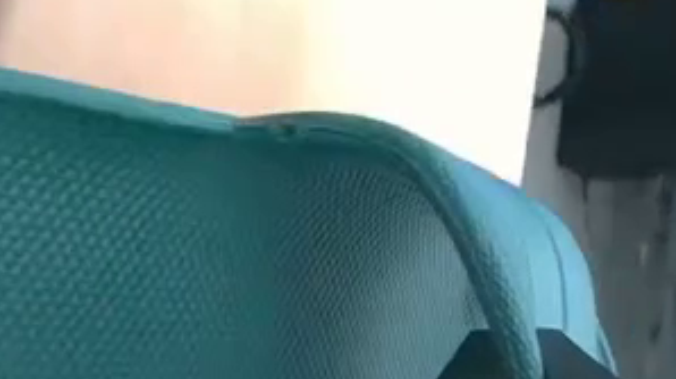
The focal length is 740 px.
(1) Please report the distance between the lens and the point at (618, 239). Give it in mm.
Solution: It's 2528 mm away.
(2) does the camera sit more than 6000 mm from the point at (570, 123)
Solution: no
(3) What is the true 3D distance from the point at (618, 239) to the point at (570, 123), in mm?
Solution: Close to 551 mm.
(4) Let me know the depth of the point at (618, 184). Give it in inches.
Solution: I'd say 99.2 in.
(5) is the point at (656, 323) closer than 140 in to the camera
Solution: yes
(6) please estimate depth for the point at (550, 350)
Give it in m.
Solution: That's 0.092 m.
